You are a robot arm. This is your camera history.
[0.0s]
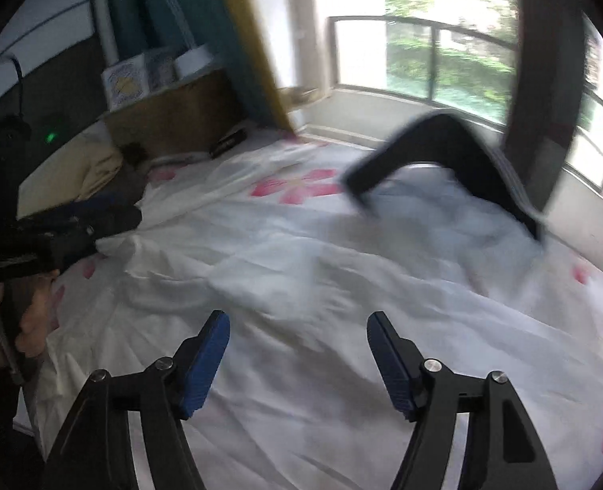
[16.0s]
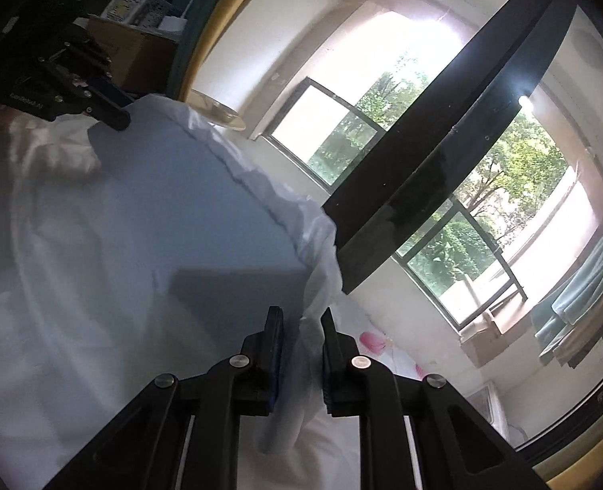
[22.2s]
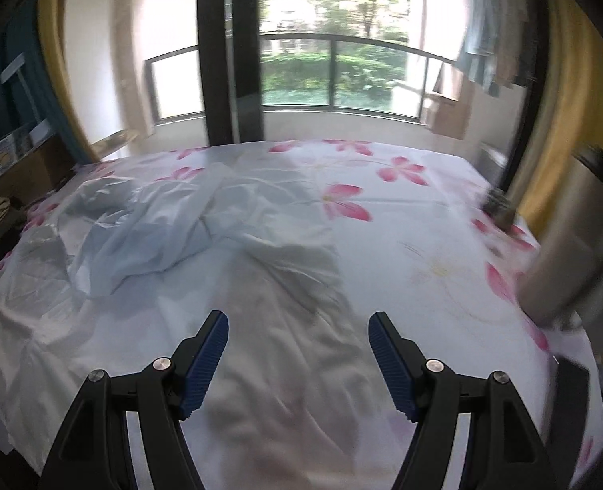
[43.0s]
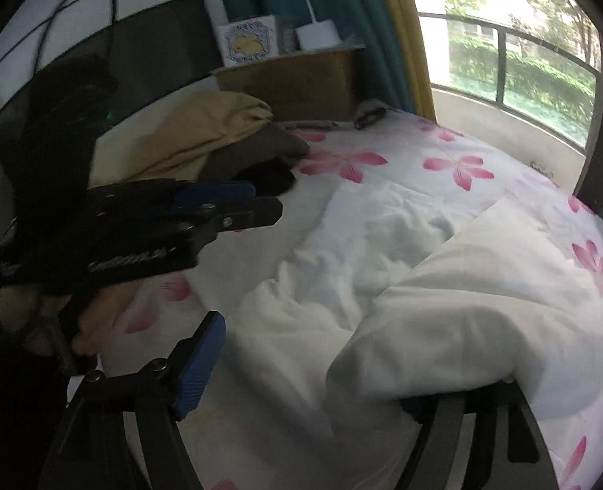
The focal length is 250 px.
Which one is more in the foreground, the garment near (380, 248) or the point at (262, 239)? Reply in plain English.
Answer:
I'd say the garment near (380, 248).
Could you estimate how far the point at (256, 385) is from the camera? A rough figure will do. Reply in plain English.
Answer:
Estimated at 139 mm.
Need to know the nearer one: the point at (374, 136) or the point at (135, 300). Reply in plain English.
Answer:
The point at (135, 300), I think.
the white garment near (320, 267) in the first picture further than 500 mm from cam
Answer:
no
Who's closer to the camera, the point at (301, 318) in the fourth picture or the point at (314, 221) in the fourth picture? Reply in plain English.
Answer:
The closer one is the point at (301, 318) in the fourth picture.
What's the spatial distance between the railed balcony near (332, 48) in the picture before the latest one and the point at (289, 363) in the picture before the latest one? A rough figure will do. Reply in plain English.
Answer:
Roughly 1928 mm in a straight line.
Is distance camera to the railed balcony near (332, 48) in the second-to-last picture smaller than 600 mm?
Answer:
no
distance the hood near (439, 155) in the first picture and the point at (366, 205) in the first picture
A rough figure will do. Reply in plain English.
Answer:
I'd say 115 mm.
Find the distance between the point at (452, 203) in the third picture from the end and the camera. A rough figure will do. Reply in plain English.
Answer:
1466 mm.
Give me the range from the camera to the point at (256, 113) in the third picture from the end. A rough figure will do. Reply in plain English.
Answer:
I'd estimate 1739 mm.
